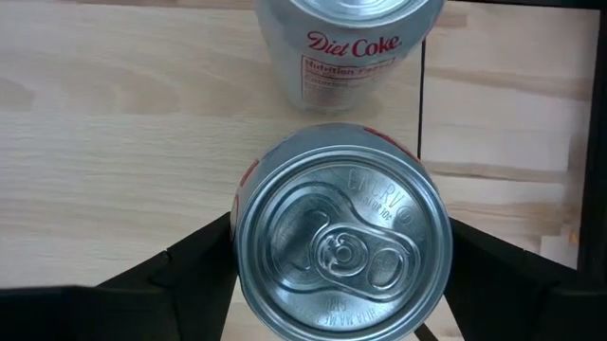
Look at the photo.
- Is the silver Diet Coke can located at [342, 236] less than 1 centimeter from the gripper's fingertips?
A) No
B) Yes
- A
